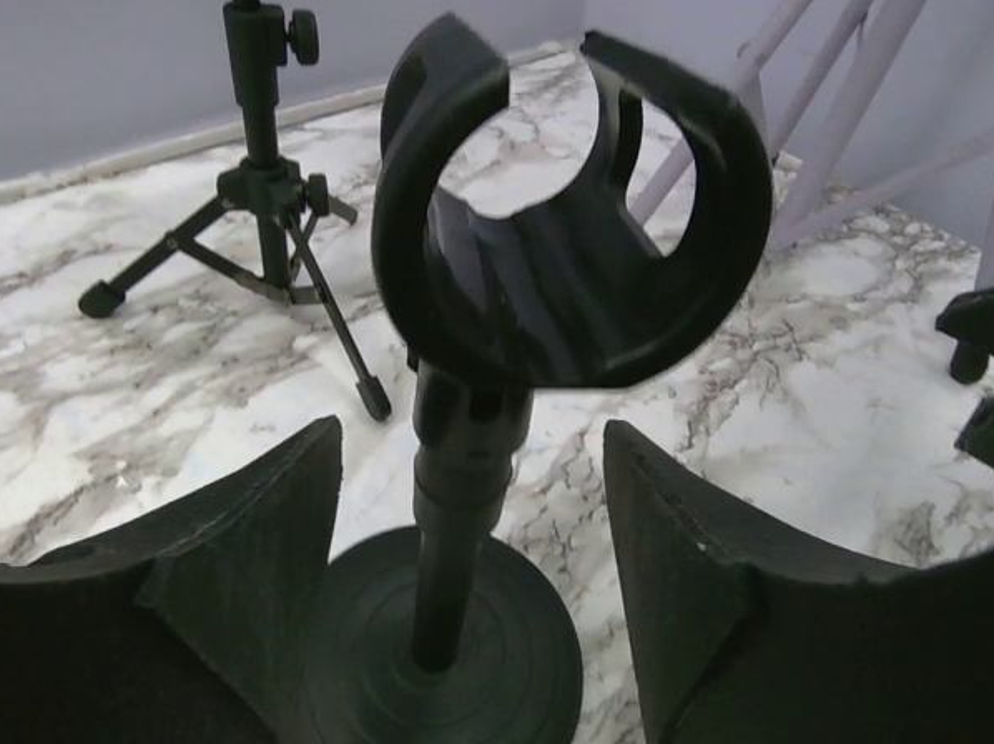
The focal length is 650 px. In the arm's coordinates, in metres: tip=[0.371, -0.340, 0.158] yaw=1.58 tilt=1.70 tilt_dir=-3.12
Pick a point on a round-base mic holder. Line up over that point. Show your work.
Round-base mic holder: at (512, 685)
Going straight down, the gripper lands at: (440, 637)
Error right in the image ~ 0.028 m
Error up in the image ~ -0.007 m
Image right, in the arm's axes = (cos(yaw), sin(yaw)) = (cos(1.58), sin(1.58)) = (-0.009, 1.000)
Image up, in the arm's axes = (-sin(yaw), cos(yaw)) = (-1.000, -0.009)
Move = error right * image right + error up * image up = 0.028 * (-0.009, 1.000) + (-0.007) * (-1.000, -0.009) = (0.007, 0.028) m
Goal = tip + move = (0.371, -0.340) + (0.007, 0.028) = (0.378, -0.312) m
Distance to move = sqrt(0.007**2 + 0.028**2) = 0.029 m
Already lined up (within 0.02 m)? 0.029 >= 0.02, so no
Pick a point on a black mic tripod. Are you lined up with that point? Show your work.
Black mic tripod: at (268, 186)
Going straight down, the gripper lands at: (440, 637)
Error right in the image ~ -0.094 m
Error up in the image ~ 0.177 m
Image right, in the arm's axes = (cos(yaw), sin(yaw)) = (cos(1.58), sin(1.58)) = (-0.009, 1.000)
Image up, in the arm's axes = (-sin(yaw), cos(yaw)) = (-1.000, -0.009)
Move = error right * image right + error up * image up = -0.094 * (-0.009, 1.000) + 0.177 * (-1.000, -0.009) = (-0.176, -0.096) m
Goal = tip + move = (0.371, -0.340) + (-0.176, -0.096) = (0.195, -0.436) m
Distance to move = sqrt((-0.176)**2 + (-0.096)**2) = 0.200 m
Lined up (within 0.02 m)? 0.200 >= 0.02, so no
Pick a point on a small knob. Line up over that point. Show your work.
Small knob: at (301, 25)
Going straight down, the gripper lands at: (440, 637)
Error right in the image ~ -0.077 m
Error up in the image ~ 0.188 m
Image right, in the arm's axes = (cos(yaw), sin(yaw)) = (cos(1.58), sin(1.58)) = (-0.009, 1.000)
Image up, in the arm's axes = (-sin(yaw), cos(yaw)) = (-1.000, -0.009)
Move = error right * image right + error up * image up = -0.077 * (-0.009, 1.000) + 0.188 * (-1.000, -0.009) = (-0.187, -0.079) m
Goal = tip + move = (0.371, -0.340) + (-0.187, -0.079) = (0.184, -0.419) m
Distance to move = sqrt((-0.187)**2 + (-0.079)**2) = 0.203 m
Already lined up (within 0.02 m)? 0.203 >= 0.02, so no
